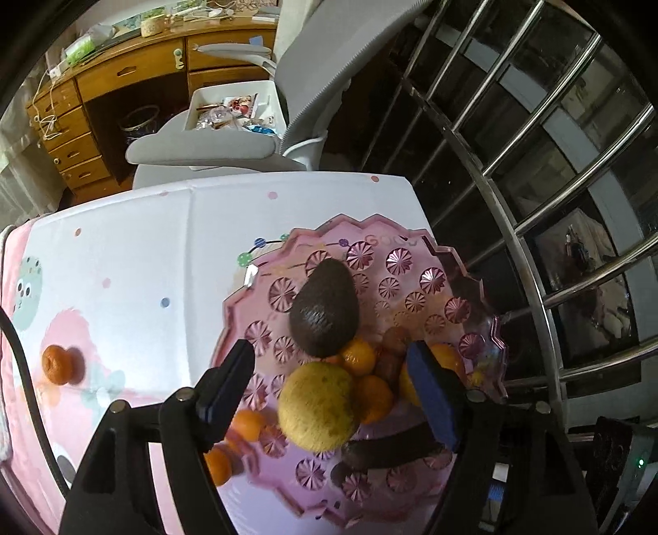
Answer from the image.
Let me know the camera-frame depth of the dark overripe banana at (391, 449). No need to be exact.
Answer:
~17 cm
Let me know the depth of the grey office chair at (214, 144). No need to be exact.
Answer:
~29 cm
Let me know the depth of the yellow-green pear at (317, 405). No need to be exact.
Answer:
~15 cm
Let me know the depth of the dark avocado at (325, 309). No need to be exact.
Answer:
~18 cm
